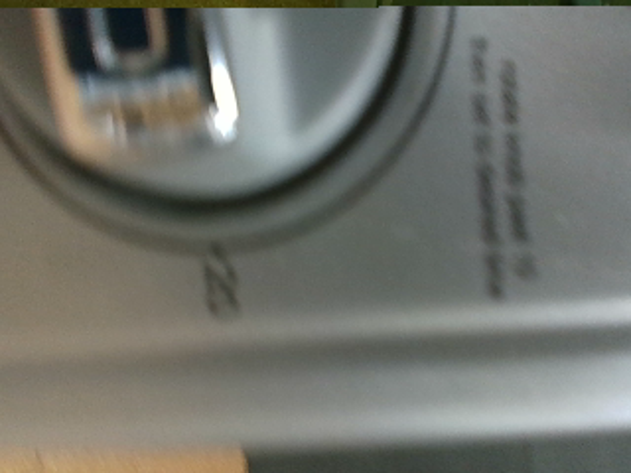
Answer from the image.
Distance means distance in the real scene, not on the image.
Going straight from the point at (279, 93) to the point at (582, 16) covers 3 centimetres.
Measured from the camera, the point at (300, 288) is 5 centimetres away.
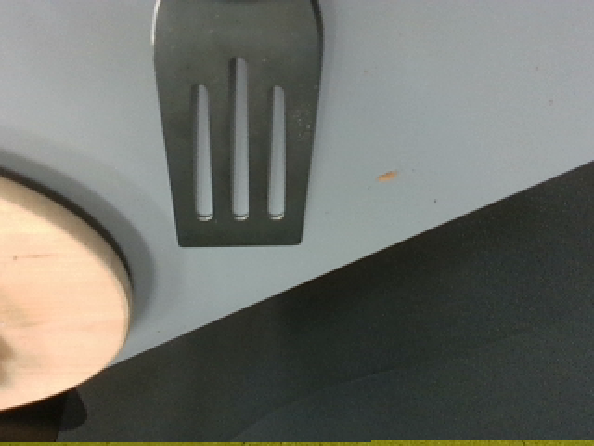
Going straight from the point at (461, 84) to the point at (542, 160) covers 4 centimetres.
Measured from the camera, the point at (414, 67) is 16 centimetres away.
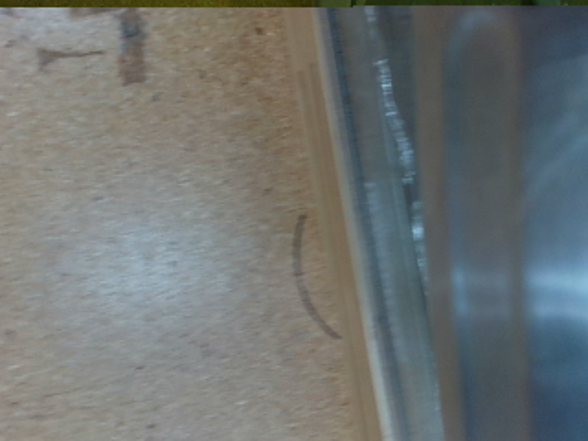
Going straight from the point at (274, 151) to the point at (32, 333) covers 15 centimetres.
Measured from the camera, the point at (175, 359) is 28 centimetres away.
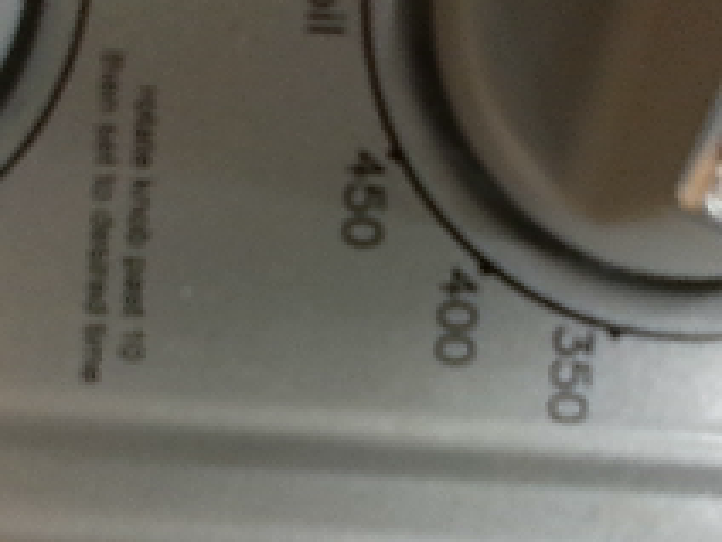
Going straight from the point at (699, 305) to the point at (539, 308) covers 1 centimetre.
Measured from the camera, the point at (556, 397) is 7 centimetres away.
